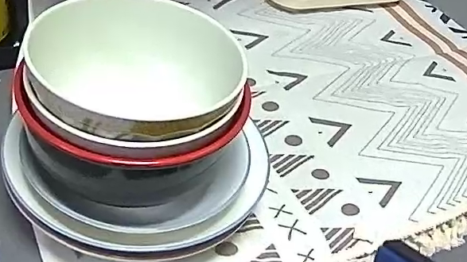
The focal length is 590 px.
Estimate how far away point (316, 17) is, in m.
0.73
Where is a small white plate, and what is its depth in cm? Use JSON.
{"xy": [222, 225], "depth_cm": 39.8}
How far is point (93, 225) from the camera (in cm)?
37.6
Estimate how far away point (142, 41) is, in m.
0.45
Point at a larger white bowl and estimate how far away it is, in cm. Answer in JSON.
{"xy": [120, 67], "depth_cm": 45.0}
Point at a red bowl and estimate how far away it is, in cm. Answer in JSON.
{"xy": [32, 121], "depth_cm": 36.0}
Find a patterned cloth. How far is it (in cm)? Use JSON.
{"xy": [390, 117], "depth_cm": 58.5}
